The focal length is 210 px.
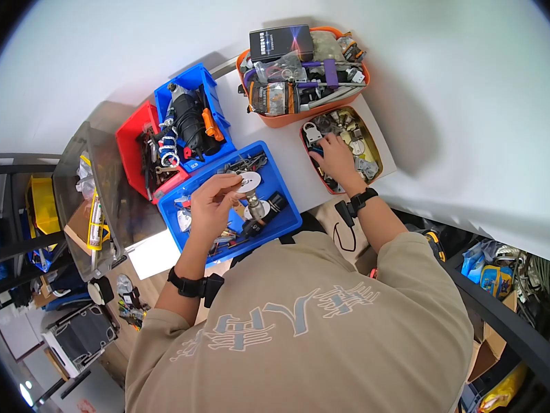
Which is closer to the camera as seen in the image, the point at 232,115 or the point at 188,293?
the point at 188,293

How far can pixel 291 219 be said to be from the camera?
2.087ft

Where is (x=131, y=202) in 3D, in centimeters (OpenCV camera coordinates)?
(-50.9, -1.4, 62.3)

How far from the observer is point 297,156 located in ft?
2.233

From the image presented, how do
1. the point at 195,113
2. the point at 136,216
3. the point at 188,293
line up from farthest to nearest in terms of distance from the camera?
1. the point at 136,216
2. the point at 195,113
3. the point at 188,293

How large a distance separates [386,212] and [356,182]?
4.11 inches

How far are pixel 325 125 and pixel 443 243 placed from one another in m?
1.024

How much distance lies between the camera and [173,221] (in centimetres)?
70.8

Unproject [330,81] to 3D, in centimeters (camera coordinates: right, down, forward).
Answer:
(14.6, -33.8, 48.3)

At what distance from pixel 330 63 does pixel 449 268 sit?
625 millimetres

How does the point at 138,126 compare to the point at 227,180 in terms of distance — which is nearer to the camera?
the point at 227,180

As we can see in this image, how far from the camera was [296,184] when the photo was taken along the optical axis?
694 mm

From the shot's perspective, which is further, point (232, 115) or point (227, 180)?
point (232, 115)

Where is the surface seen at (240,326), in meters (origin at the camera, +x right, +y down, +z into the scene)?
(-0.046, 0.154, 0.240)

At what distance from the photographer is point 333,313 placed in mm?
217

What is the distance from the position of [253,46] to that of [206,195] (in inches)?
17.81

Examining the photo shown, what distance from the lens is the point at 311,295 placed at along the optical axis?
267 mm

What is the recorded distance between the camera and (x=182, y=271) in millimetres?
354

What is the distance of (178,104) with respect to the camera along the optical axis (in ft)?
1.833

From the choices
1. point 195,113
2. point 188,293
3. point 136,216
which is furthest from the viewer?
point 136,216

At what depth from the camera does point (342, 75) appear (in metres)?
0.503

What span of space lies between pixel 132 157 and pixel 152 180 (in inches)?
5.33

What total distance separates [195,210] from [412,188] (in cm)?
73.1
